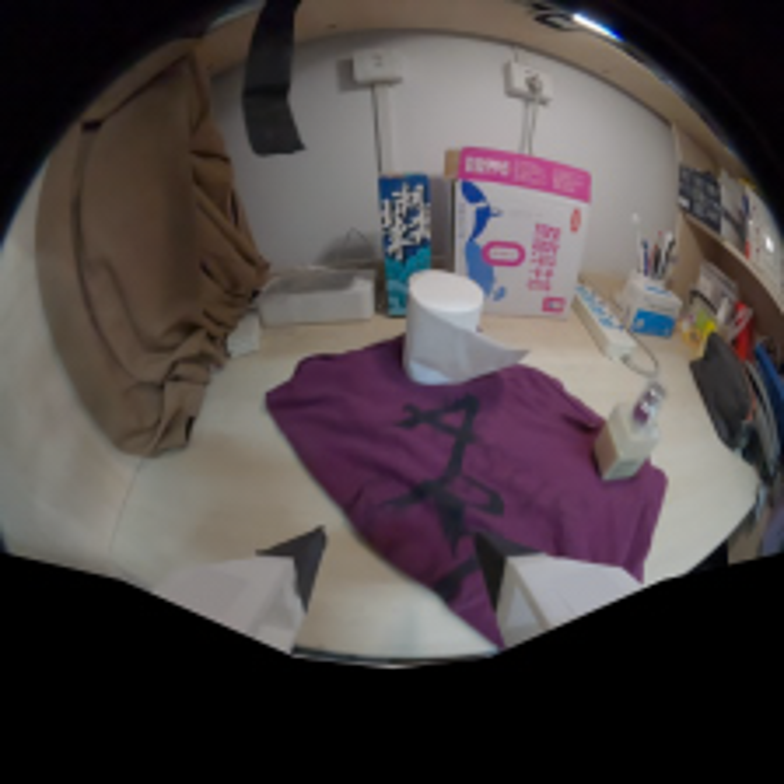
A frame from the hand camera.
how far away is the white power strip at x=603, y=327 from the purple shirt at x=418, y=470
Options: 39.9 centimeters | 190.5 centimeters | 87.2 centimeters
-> 39.9 centimeters
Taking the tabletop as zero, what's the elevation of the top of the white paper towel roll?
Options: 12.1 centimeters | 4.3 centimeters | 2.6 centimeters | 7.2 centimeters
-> 12.1 centimeters
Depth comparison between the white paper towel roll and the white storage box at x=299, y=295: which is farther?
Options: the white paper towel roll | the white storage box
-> the white storage box
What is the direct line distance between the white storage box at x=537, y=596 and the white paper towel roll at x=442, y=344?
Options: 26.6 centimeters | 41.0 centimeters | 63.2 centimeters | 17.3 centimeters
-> 26.6 centimeters
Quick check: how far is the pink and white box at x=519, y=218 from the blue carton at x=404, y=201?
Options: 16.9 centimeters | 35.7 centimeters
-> 16.9 centimeters
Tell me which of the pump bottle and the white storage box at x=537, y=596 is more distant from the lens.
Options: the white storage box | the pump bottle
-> the pump bottle
